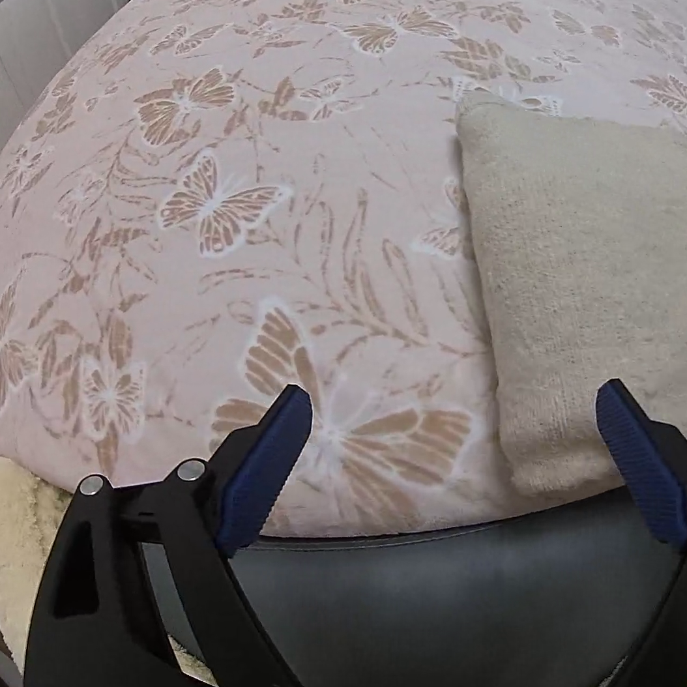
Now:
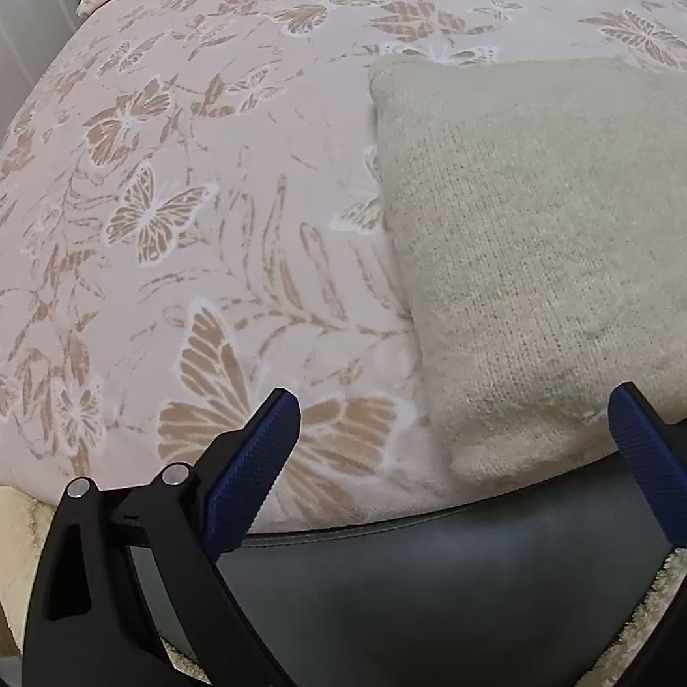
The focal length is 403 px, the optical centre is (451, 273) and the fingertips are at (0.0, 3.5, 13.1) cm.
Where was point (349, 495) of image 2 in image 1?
[412, 503]
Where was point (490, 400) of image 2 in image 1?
[560, 430]
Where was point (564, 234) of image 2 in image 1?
[633, 297]
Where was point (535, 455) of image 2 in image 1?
[584, 475]
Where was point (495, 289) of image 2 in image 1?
[575, 338]
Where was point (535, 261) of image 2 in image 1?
[609, 319]
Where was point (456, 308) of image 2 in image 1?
[537, 348]
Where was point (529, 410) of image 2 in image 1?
[588, 440]
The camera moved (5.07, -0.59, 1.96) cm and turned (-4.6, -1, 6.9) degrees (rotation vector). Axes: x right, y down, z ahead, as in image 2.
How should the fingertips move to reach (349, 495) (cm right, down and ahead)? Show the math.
Same point in image 1: (412, 503)
Lens distortion: too large to triangulate
Depth ≈ 18.4 cm
Right of the camera ≈ -5.4 cm
Down from the camera ≈ 11.7 cm
Offset = (right, down, depth) − fingertips = (-5.4, 11.7, 18.4) − (0.0, 3.5, 13.1) = (-5.4, 8.2, 5.3) cm
Would closing now pinch that exact spot? no
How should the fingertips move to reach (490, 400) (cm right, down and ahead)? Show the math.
Same point in image 1: (560, 430)
Lens distortion: too large to triangulate
Depth ≈ 14.4 cm
Right of the camera ≈ 1.4 cm
Down from the camera ≈ 4.7 cm
Offset = (right, down, depth) − fingertips = (1.4, 4.7, 14.4) − (0.0, 3.5, 13.1) = (1.4, 1.2, 1.3) cm
Would closing now pinch that exact spot? maybe
